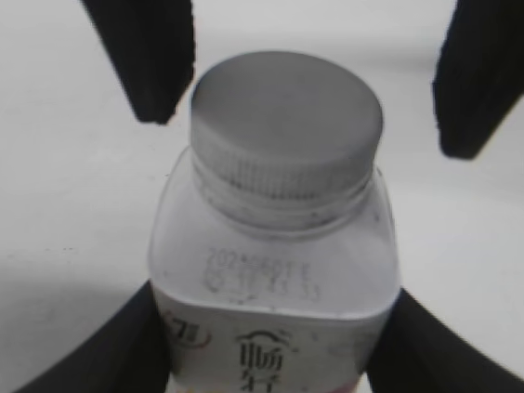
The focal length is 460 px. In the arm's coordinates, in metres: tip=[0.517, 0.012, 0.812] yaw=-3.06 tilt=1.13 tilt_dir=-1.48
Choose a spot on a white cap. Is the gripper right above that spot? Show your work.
White cap: at (286, 115)
Where the gripper would land: (269, 308)
Gap right in the image ~ 0.003 m
Gap up in the image ~ 0.009 m
Image right, in the arm's axes = (cos(yaw), sin(yaw)) = (cos(-3.06), sin(-3.06)) = (-0.997, -0.082)
Image up, in the arm's axes = (-sin(yaw), cos(yaw)) = (0.082, -0.997)
Move = gap right * image right + gap up * image up = 0.003 * (-0.997, -0.082) + 0.009 * (0.082, -0.997) = (-0.002, -0.009) m
New position = tip + move = (0.517, 0.012) + (-0.002, -0.009) = (0.515, 0.003) m
Distance to move = sqrt((-0.002)**2 + (-0.009)**2) = 0.009 m
Lined up (within 0.02 m)? 0.009 < 0.02, so yes
